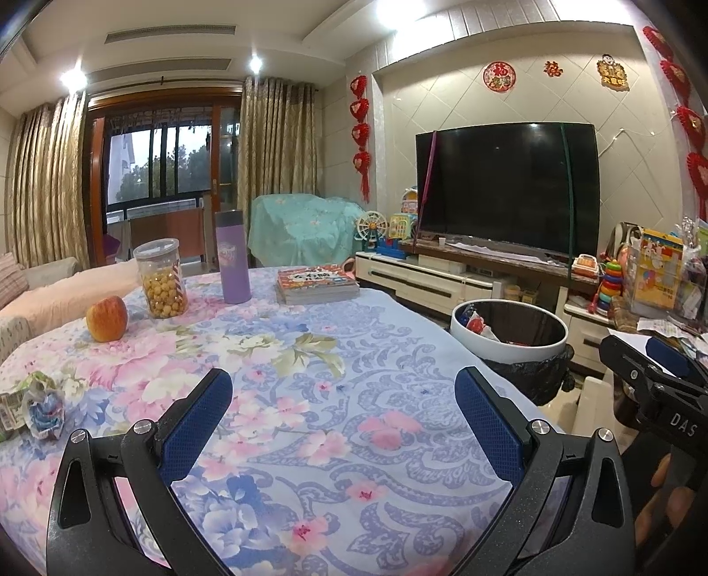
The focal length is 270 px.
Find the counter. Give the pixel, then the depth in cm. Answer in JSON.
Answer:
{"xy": [309, 354], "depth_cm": 34.6}

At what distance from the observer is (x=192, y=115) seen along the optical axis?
8.240ft

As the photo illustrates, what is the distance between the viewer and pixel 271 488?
0.16 m

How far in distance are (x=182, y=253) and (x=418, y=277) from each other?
10.914ft

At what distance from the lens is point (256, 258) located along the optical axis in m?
2.44

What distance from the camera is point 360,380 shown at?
29.5cm

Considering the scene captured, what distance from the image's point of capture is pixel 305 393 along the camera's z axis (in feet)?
0.90

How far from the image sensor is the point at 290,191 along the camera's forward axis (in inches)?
109.91

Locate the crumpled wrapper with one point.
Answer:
[33, 405]

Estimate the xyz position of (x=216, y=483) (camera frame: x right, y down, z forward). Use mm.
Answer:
(-95, 147, 155)

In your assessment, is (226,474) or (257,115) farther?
(257,115)

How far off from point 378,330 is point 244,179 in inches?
100.11

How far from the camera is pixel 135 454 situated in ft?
0.16

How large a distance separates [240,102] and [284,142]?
72.9 centimetres

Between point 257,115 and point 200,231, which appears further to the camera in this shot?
point 200,231

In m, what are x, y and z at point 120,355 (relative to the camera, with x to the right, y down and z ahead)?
(-0.341, 0.099, 0.312)

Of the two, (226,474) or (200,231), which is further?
(200,231)

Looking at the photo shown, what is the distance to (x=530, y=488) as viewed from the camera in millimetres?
39

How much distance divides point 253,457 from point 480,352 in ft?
0.95
